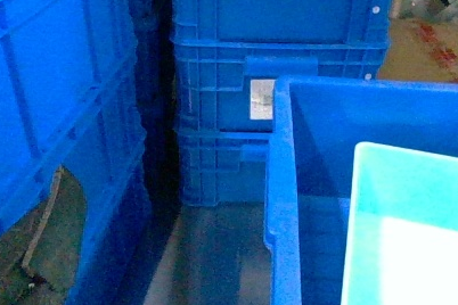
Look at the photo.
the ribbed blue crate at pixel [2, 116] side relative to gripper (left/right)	Left
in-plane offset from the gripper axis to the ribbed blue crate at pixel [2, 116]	Left by 7.6 inches / down by 5.1 inches
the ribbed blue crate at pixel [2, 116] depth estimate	14.1 inches
